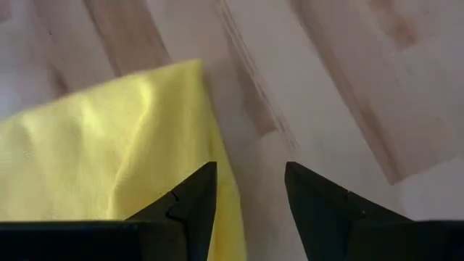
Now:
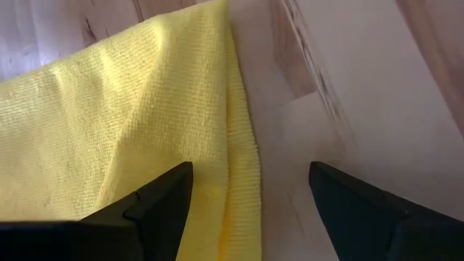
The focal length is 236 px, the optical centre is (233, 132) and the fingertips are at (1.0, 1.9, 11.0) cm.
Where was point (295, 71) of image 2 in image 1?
[259, 115]
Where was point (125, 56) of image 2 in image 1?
[108, 108]
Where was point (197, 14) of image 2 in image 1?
[178, 73]
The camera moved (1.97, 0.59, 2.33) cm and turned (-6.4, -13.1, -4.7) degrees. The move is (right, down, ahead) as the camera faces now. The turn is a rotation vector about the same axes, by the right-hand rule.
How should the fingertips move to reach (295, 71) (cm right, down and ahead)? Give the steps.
In image 1: (259, 115)
Lens distortion: small
With the camera's turn undone = (259, 115) rotated by (6.4, 13.1, 4.7) degrees = (319, 91)
Disparity in x = 319 - 295 = 24 px
Pixels from centre = 319 - 233 = 86 px
Depth = (focal length * move right - pixels from centre * move ahead) / disparity = (236 * 1.97 - 86 * 2.33) / 24 = (464.92 - 200.38) / 24 = 264.54 / 24 = 11.0 cm
Right of the camera = (x - centre x) * depth / focal length = (295 - 233) * 11.0 / 236 = 2.9 cm
Down from the camera = (y - centre y) * depth / focal length = (71 - 132) * 11.0 / 236 = -2.8 cm
From the fingertips = (right, down, depth) - fingertips = (2.9, -2.8, 11.0) - (1.0, 1.9, 11.0) = (1.9, -4.7, 0.0) cm
Would the fingertips close on that exact spot? no
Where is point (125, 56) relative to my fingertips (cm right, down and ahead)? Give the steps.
In image 1: (108, 108)
Lens distortion: small
With the camera's turn undone = (108, 108) rotated by (6.4, 13.1, 4.7) degrees = (172, 77)
Disparity in x = 172 - 125 = 47 px
Pixels from centre = 172 - 233 = -61 px
Depth = (focal length * move right - pixels from centre * move ahead) / disparity = (236 * 1.97 - (-61) * 2.33) / 47 = (464.92 - (-142.13)) / 47 = 607.05 / 47 = 12.9 cm
Right of the camera = (x - centre x) * depth / focal length = (125 - 233) * 12.9 / 236 = -5.9 cm
Down from the camera = (y - centre y) * depth / focal length = (56 - 132) * 12.9 / 236 = -4.2 cm
From the fingertips = (right, down, depth) - fingertips = (-5.9, -4.2, 12.9) - (1.0, 1.9, 11.0) = (-6.9, -6.1, 1.9) cm
Would the fingertips close on that exact spot? no
